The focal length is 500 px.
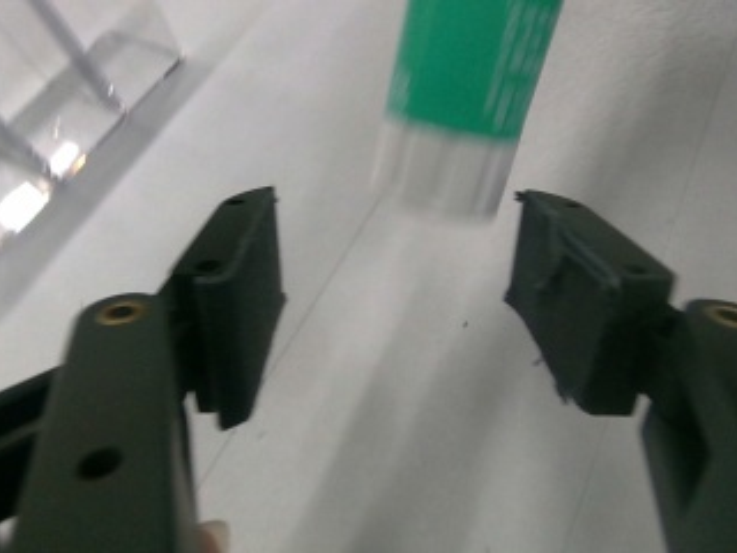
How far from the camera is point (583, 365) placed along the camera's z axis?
0.087 m

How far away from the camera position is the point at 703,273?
149 millimetres

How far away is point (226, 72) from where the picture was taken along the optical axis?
227mm

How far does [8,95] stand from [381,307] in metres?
0.206

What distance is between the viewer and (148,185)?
200 millimetres

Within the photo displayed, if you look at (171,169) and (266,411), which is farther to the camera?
(171,169)

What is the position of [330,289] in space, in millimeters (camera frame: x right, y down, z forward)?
(-13, 4, 165)

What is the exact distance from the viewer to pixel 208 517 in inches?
5.38

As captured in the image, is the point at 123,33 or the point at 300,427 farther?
the point at 123,33

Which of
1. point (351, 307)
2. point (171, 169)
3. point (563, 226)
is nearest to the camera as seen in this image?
point (563, 226)

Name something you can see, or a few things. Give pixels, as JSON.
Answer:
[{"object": "glue stick", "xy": [468, 93]}]

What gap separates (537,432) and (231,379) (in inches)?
3.44

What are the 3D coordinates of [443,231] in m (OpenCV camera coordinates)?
(0.025, -0.015, 0.169)

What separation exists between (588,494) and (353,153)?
5.36 inches

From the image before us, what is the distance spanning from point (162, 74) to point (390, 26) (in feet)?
0.353

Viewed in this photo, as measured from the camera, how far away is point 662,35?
200mm

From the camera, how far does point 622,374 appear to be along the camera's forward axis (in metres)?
0.085

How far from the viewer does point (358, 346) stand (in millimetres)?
154
